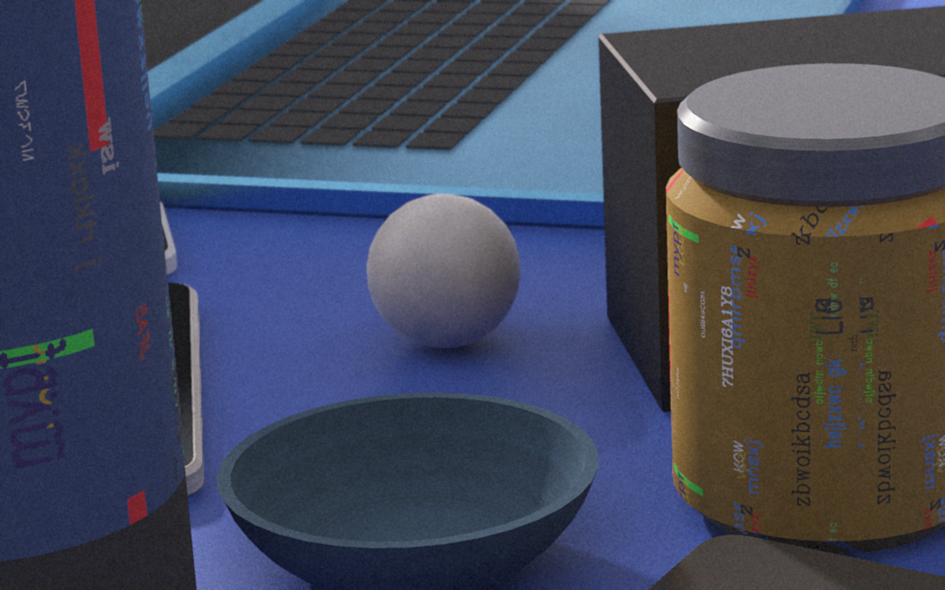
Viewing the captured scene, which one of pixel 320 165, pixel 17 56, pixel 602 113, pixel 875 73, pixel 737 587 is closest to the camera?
pixel 17 56

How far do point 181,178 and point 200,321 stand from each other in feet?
0.36

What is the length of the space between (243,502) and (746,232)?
0.13m

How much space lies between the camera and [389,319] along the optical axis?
667 millimetres

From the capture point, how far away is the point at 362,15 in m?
1.01

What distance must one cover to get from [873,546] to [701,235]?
80 millimetres

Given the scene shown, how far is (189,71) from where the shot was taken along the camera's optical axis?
0.93 metres

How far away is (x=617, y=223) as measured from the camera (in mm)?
663

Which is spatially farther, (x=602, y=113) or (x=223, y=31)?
(x=223, y=31)

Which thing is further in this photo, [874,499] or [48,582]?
[874,499]

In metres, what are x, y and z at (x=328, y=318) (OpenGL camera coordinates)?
(-0.041, -0.007, -0.706)

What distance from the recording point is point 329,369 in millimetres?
668

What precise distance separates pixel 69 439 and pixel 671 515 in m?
0.16

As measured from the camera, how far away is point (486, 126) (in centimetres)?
84.5

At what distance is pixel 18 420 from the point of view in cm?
46.2

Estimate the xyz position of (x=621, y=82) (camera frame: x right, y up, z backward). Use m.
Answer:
(0.039, 0.055, -0.639)

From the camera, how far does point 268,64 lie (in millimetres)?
938
